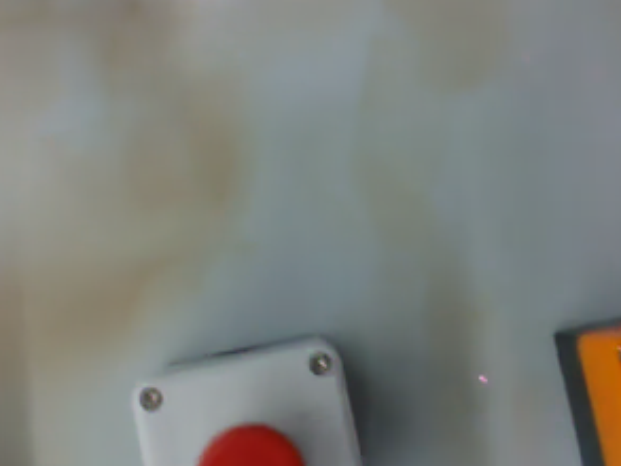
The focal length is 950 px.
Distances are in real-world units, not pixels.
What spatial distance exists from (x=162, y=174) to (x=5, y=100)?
0.231ft

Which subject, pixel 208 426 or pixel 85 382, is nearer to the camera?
pixel 208 426

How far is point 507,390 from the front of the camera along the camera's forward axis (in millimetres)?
389

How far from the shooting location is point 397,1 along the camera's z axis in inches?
15.59

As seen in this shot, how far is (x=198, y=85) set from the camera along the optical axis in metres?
0.391

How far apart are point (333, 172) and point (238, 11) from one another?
77mm

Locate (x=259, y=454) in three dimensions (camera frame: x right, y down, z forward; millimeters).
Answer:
(-15, 67, 290)

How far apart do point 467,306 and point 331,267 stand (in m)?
0.057

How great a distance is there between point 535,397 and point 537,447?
2.0 centimetres

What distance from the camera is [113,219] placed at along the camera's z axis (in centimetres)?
38.6

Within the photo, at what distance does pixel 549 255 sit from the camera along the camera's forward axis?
39.2cm

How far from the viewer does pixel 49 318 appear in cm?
38.3

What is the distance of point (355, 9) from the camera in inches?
15.56

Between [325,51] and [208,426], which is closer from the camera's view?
[208,426]

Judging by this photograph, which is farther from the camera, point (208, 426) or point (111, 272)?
point (111, 272)

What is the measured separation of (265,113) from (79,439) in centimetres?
15.2

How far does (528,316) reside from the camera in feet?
1.282

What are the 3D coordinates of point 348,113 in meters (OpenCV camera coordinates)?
(0.016, -0.049, 0.393)

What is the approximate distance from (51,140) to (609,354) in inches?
9.02

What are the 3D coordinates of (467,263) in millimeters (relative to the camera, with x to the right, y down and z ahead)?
(64, 13, 391)

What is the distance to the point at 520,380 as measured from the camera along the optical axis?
389mm
